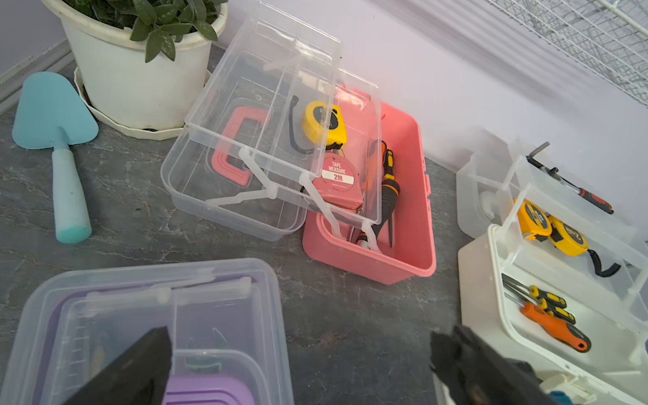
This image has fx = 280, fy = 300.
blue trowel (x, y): column 55, row 123
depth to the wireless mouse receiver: No wireless mouse receiver visible
